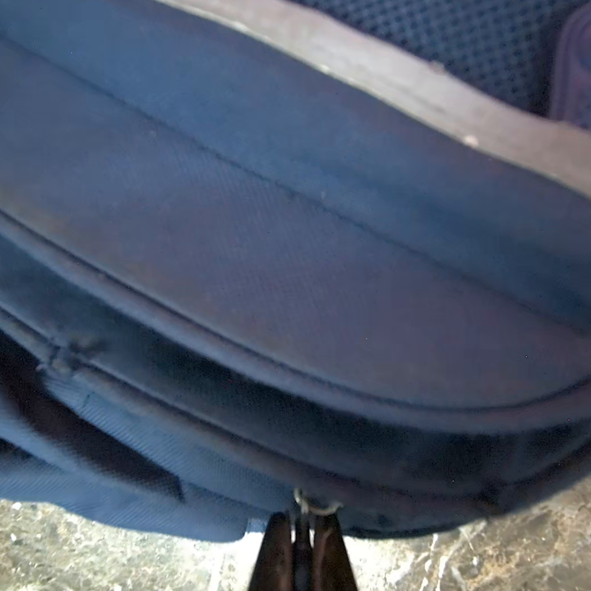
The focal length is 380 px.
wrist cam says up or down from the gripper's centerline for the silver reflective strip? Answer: up
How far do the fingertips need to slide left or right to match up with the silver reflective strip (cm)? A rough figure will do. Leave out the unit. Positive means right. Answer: +2
